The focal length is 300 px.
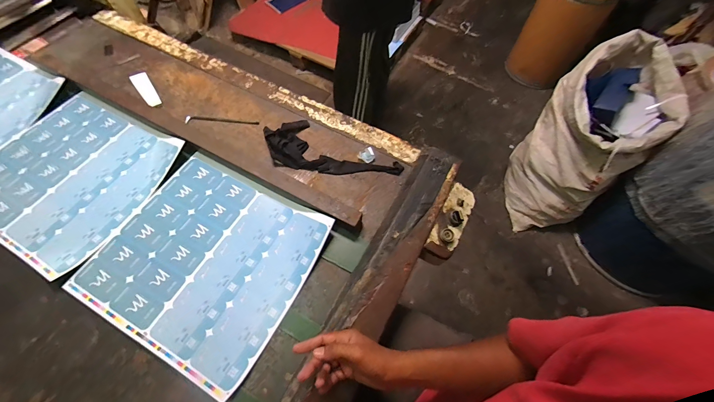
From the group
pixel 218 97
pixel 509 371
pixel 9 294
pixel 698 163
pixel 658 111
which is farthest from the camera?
pixel 658 111

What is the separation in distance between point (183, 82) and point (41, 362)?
0.68 meters

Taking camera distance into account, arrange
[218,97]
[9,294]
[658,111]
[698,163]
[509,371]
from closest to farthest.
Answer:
[509,371]
[9,294]
[218,97]
[698,163]
[658,111]

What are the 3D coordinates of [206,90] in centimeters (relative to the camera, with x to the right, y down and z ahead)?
(-40.6, -29.8, 81.3)

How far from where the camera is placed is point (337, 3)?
1.04 m

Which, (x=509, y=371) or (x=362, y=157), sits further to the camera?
(x=362, y=157)

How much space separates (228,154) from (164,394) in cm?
46.0

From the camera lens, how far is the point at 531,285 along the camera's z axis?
1351 millimetres

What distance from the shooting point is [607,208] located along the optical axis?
122.7cm

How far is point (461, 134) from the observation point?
1.72 metres

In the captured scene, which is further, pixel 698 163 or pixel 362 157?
pixel 698 163

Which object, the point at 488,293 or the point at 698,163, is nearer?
the point at 698,163

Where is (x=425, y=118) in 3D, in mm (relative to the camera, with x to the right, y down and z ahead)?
(414, -496, 1821)

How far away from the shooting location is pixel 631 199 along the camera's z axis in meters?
1.14

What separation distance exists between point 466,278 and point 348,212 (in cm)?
94.2

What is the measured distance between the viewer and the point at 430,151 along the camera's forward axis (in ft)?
2.38

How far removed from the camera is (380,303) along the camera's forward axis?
1.811 feet

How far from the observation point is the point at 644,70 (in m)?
1.20

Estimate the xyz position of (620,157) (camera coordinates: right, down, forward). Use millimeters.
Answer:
(940, -156, 1074)

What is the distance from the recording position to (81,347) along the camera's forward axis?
523 millimetres

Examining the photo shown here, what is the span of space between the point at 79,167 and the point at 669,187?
5.626 feet

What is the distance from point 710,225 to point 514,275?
2.064ft

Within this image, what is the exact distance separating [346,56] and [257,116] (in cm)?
55.9
